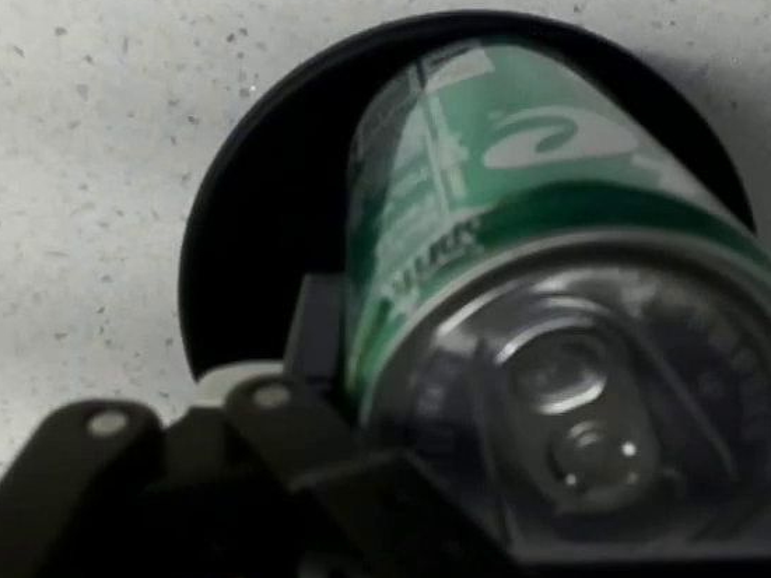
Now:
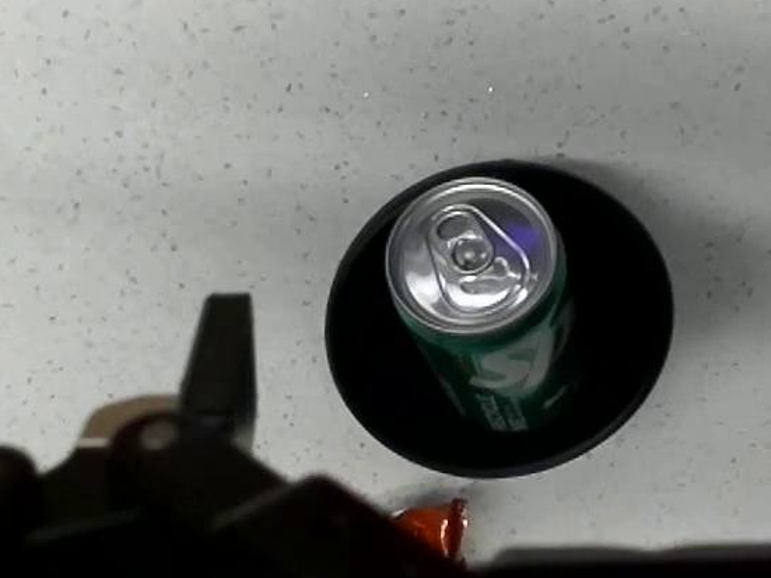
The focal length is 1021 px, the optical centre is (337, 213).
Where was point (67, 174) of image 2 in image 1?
out of view
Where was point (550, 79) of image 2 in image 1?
out of view
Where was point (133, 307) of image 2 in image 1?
out of view
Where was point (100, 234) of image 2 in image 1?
out of view
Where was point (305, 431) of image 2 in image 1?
hidden
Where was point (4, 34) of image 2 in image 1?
out of view
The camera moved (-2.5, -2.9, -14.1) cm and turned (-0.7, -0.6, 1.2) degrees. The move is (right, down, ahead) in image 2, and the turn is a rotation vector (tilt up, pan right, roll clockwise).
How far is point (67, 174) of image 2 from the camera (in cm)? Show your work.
In image 1: out of view, so can't triangulate
Estimated depth: about 39.7 cm
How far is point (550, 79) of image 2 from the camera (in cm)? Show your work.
In image 1: out of view, so can't triangulate
Estimated depth: about 38.7 cm
